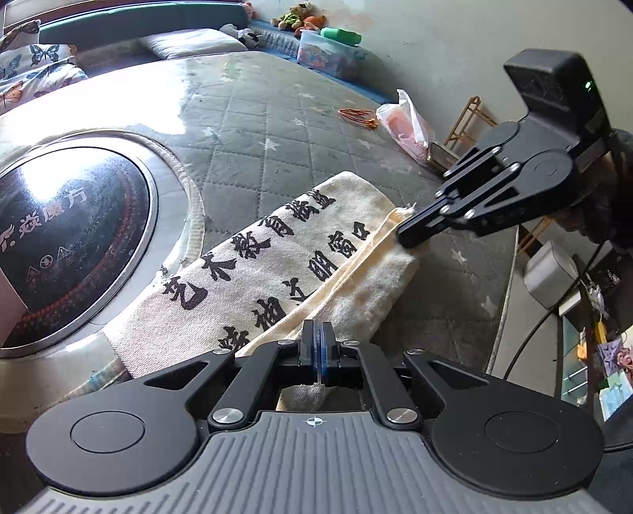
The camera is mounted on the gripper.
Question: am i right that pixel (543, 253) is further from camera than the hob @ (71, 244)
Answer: yep

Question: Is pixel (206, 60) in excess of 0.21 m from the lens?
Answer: yep

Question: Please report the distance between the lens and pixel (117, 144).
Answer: Depth: 25.4 cm.

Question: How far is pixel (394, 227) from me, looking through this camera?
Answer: I'd say 24.8 cm.

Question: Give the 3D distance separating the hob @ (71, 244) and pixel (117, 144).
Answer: Estimated: 14.6 cm.

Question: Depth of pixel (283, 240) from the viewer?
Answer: About 21.6 cm from the camera.

